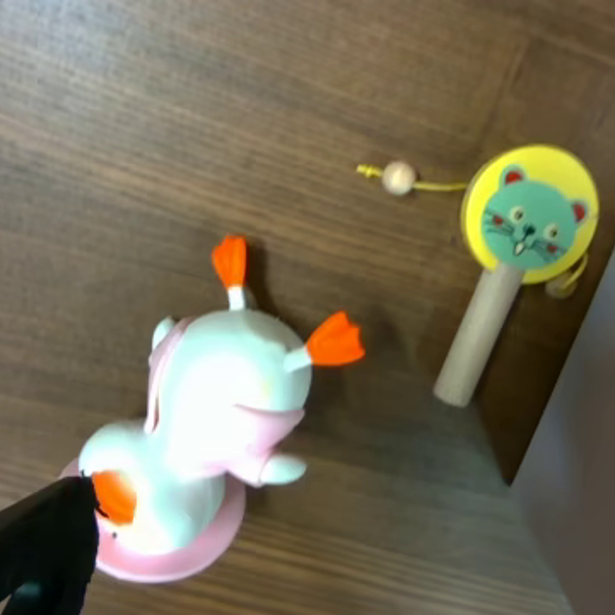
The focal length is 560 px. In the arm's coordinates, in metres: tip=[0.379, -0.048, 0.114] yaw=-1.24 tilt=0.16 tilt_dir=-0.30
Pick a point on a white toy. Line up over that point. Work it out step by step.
White toy: pixel (166, 463)
Spot straight below the gripper: (338, 329)
Gap right in the image ≈ -0.057 m
Gap up in the image ≈ -0.047 m
Image right, in the arm's axes = (cos(yaw), sin(yaw)) = (cos(-1.24), sin(-1.24)) = (0.325, -0.946)
Image up, in the arm's axes = (-sin(yaw), cos(yaw)) = (0.946, 0.325)
Move = gap right × image right + gap up × image up = -0.057 × (0.325, -0.946) + (-0.047) × (0.946, 0.325) = (-0.063, 0.039) m
Goal = tip + move = (0.379, -0.048) + (-0.063, 0.039) = (0.316, -0.009) m
Distance to move = √((-0.063)² + 0.039²) = 0.074 m
Lined up already (within 0.02 m)? 0.074 ≥ 0.02, so no
